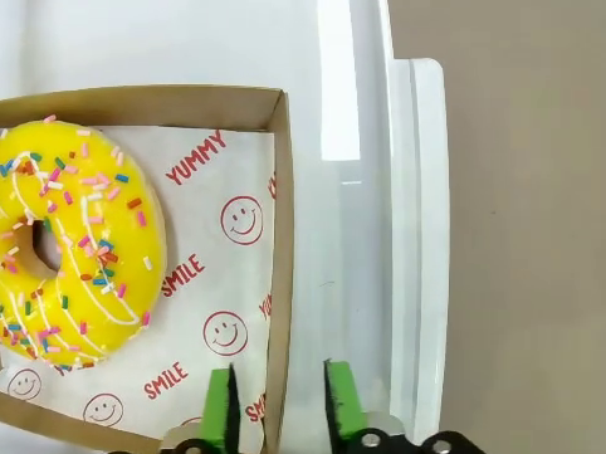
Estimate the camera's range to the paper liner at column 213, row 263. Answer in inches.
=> 7
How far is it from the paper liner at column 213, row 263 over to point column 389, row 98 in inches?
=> 3
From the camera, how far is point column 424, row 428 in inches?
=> 6
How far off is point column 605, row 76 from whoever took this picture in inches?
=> 6
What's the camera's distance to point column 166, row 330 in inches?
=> 7
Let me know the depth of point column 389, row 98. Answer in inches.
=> 6
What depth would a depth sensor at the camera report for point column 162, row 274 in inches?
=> 6
